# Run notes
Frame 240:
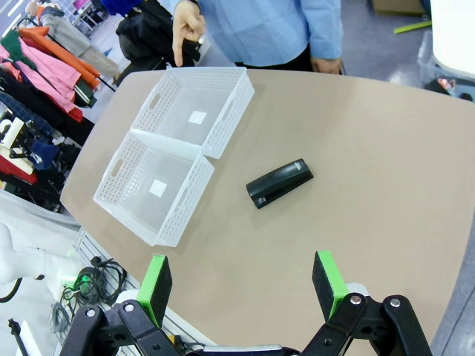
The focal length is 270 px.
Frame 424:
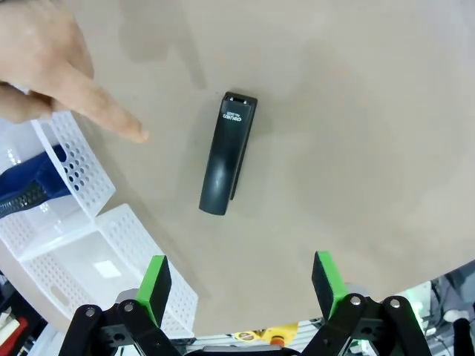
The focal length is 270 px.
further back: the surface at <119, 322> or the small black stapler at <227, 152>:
The small black stapler at <227, 152>.
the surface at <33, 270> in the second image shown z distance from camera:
385 mm.
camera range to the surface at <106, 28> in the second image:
238 mm.
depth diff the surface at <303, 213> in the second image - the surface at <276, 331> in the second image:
-251 mm.
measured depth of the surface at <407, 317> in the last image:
83 mm.
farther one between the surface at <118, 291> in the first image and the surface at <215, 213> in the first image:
The surface at <118, 291> in the first image.
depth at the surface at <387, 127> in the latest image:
245 mm.
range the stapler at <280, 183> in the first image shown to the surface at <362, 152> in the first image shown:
161 mm.
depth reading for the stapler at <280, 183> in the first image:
457 mm.
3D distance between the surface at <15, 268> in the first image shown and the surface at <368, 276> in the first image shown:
950 mm.
